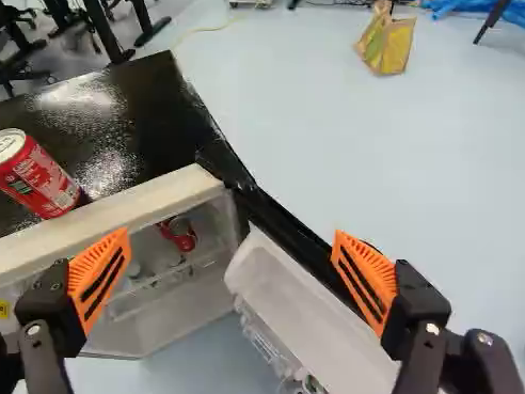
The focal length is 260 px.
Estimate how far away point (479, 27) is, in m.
2.088
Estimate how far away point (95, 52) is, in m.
2.399
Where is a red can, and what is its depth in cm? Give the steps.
Location: (11, 159)
Edge pixels: (11, 195), (44, 150)
Size in pixels = √((44 - 11)² + (195 - 150)²) = 56 px
True size ≈ 5.8 cm
Distance from the camera = focal length · true size / size in pixels = 260 · 5.8 / 56 = 26.9 cm
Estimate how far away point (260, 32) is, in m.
2.338
